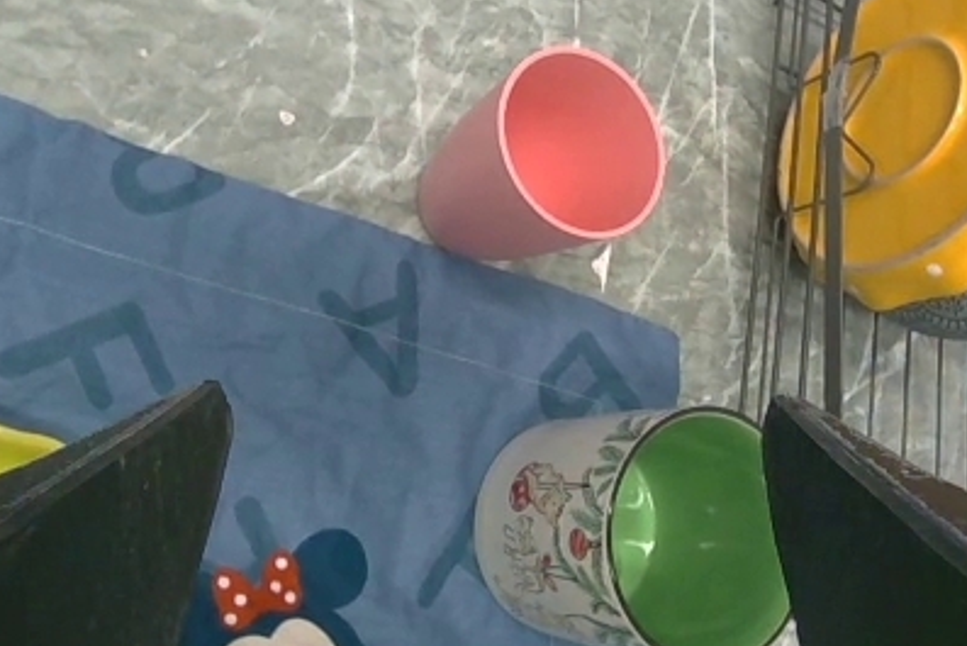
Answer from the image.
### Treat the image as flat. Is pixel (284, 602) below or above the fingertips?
Pixel (284, 602) appears below the fingertips in the image.

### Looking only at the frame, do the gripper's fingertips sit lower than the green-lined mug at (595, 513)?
No.

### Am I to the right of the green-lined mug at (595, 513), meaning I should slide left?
no

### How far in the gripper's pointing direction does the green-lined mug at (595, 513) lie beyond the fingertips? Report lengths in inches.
Around 3.2in to go.

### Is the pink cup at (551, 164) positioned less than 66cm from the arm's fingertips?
yes

